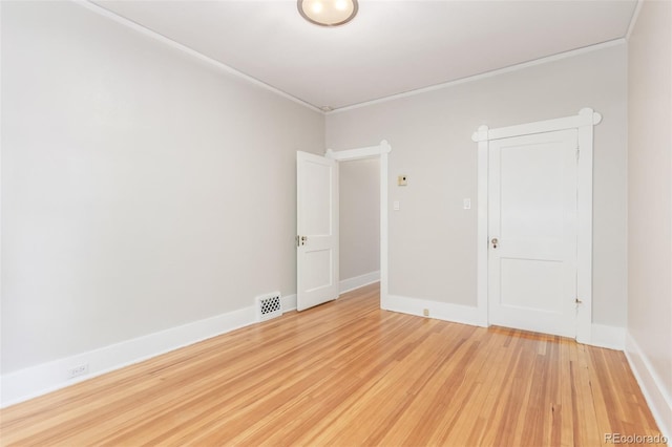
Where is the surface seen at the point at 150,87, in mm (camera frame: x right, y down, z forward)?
(-1613, -1184, 2846)

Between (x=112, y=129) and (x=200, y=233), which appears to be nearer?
(x=112, y=129)

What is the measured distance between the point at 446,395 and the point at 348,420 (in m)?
0.72

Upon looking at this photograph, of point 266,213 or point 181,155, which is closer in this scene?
point 181,155

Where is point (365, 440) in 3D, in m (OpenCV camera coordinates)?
(0.16, 1.15, 1.74)

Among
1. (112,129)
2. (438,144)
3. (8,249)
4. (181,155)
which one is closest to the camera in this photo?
(8,249)

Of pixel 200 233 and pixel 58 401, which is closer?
pixel 58 401

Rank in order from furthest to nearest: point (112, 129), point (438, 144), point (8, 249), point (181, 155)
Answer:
1. point (438, 144)
2. point (181, 155)
3. point (112, 129)
4. point (8, 249)

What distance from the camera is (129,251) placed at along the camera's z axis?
268 cm

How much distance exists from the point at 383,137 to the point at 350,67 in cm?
114

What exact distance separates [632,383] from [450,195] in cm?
223

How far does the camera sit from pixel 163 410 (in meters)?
2.03

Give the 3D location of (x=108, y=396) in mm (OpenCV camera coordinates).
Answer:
(-1532, 1164, 2203)

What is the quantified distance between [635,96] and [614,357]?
215 centimetres

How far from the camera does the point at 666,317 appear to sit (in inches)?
70.0

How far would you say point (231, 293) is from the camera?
3.51m

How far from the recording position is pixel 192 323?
10.3 feet

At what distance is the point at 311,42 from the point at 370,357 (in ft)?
9.32

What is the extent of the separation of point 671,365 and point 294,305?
11.4 feet

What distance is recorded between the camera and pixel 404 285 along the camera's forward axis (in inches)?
164

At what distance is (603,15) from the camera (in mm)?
2572

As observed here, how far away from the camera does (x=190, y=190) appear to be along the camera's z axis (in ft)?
10.3

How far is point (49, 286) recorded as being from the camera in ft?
7.40
